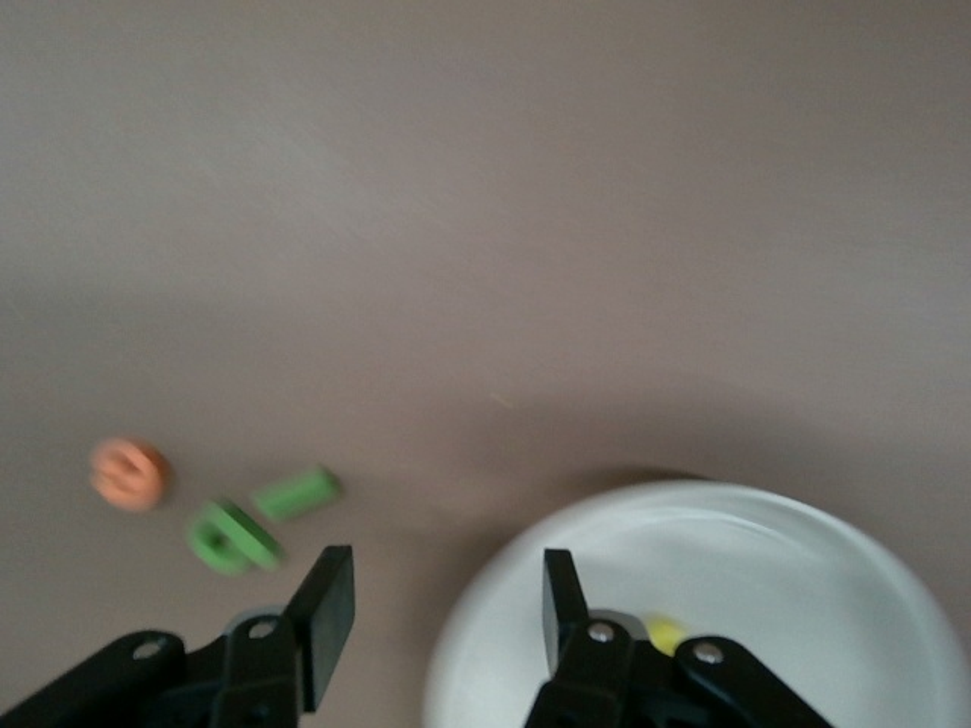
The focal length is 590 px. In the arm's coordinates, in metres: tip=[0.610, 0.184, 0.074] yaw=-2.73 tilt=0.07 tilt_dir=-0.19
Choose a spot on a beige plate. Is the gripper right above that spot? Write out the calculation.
Beige plate: pixel (788, 578)
Going straight down, the gripper lands at: (473, 496)
Offset right in the picture ≈ 0.125 m
Offset up in the picture ≈ -0.031 m
Picture right, in the arm's axes = (cos(yaw), sin(yaw)) = (cos(-2.73), sin(-2.73)) = (-0.916, -0.400)
Picture up, in the arm's axes = (-sin(yaw), cos(yaw)) = (0.400, -0.916)
Move = offset right × picture right + offset up × picture up = 0.125 × (-0.916, -0.400) + (-0.031) × (0.400, -0.916) = (-0.127, -0.022) m
New position = tip + move = (0.610, 0.184) + (-0.127, -0.022) = (0.483, 0.162) m
Distance to move = √((-0.127)² + (-0.022)²) = 0.129 m
Lined up (within 0.02 m)? 0.129 ≥ 0.02, so no
